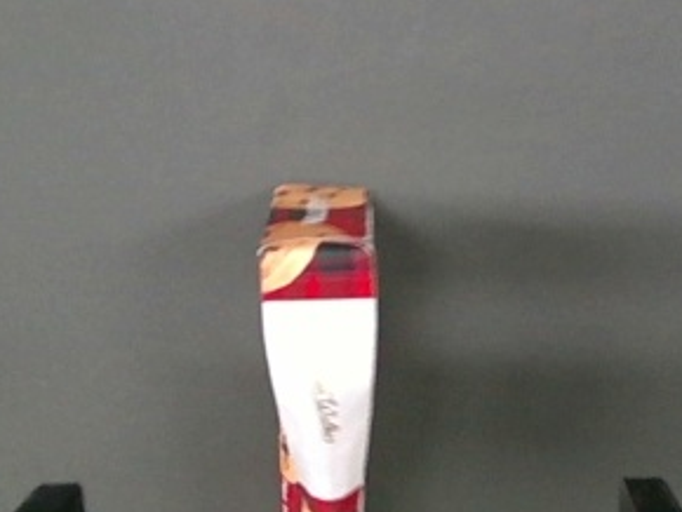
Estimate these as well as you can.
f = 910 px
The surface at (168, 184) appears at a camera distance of 16in.
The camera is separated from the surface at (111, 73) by 15in.
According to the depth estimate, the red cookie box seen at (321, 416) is 13in from the camera.
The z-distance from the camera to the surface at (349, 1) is 15in.
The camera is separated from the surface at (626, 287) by 16in.
